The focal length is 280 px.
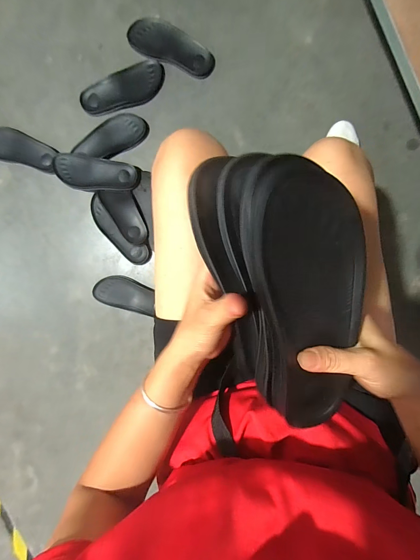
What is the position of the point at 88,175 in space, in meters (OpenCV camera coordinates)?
(-0.325, -0.278, 0.759)

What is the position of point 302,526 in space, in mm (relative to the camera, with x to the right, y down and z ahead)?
(71, 189, 218)

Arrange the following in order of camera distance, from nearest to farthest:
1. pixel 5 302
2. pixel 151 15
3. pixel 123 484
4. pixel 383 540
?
pixel 383 540, pixel 123 484, pixel 151 15, pixel 5 302

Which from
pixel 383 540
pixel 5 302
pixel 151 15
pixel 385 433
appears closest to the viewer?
pixel 383 540

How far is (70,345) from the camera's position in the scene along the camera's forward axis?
0.86 metres

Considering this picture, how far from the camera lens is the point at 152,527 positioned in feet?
0.68

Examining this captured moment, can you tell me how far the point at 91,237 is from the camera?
0.82 metres

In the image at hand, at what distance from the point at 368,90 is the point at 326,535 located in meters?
0.92

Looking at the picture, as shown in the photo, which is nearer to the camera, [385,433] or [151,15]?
[385,433]

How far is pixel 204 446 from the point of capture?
1.070 ft

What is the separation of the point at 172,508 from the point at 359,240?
253mm

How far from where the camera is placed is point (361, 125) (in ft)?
2.48

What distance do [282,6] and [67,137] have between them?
26.06 inches

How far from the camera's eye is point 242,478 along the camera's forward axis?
24.6 cm

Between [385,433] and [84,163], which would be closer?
[385,433]

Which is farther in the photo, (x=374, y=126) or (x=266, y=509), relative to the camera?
(x=374, y=126)

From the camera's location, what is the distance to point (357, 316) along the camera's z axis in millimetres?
242

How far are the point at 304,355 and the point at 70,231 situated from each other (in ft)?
2.63

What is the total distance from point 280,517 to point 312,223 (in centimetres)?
23.1

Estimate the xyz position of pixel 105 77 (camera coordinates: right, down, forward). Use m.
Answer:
(-0.282, -0.545, 0.768)

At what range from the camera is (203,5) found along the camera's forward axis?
0.75m

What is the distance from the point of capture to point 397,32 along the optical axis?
553 mm

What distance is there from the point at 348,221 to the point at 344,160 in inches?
6.93
